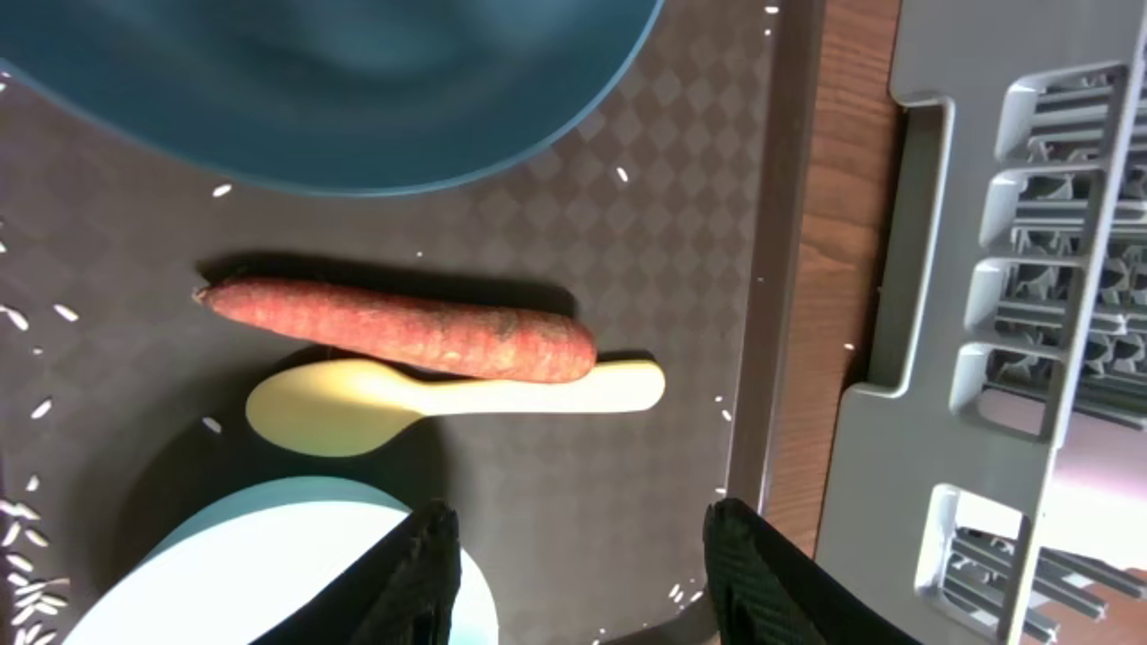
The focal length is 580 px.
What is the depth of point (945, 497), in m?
0.283
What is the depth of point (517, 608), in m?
0.248
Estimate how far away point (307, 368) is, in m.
0.188
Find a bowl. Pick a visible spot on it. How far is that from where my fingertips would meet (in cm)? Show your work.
Where the fingertips would meet: pixel (572, 530), depth ≈ 9.5 cm
Bowl: pixel (336, 97), depth ≈ 17.6 cm
Forward = object depth − fingertip depth = 17.6 − 9.5 = 8.1 cm
Right of the fingertips ≈ -7.3 cm
Down from the fingertips ≈ -10.3 cm
Distance = √(forward² + right² + down²) = √(8.1² + (-7.3)² + (-10.3)²) = 15.0 cm
